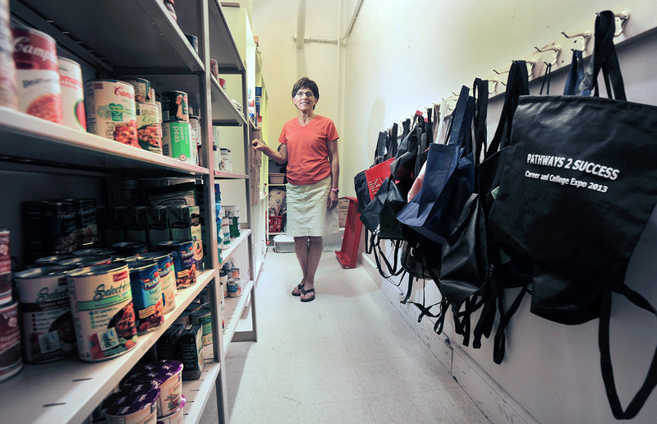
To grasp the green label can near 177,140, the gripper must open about 7 centimeters.
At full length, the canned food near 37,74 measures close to 12 centimeters.
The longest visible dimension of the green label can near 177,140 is 11 centimeters.
